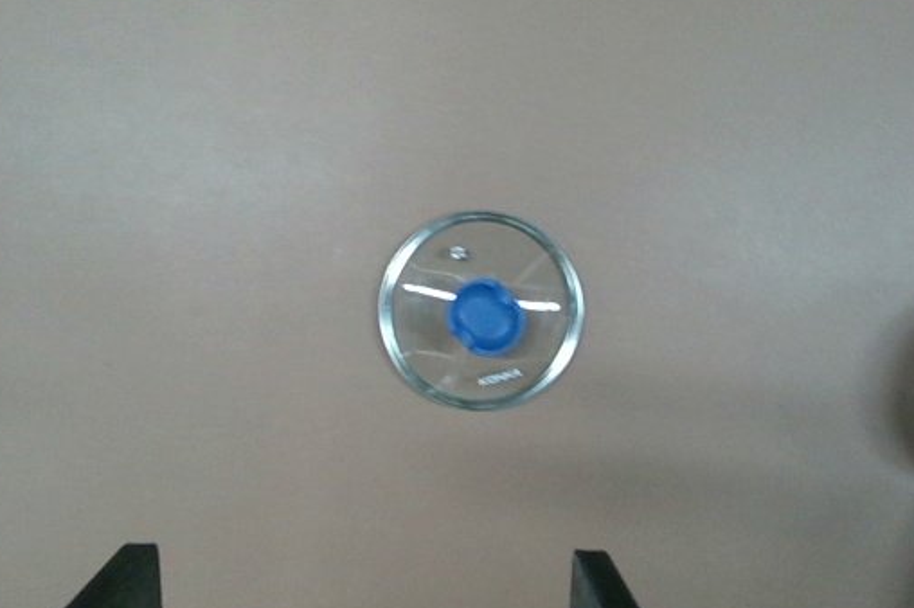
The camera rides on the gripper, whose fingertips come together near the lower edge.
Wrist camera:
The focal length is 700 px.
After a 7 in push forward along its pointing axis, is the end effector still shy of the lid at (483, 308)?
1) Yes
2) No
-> 1)
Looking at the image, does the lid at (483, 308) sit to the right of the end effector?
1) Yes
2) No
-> 1)
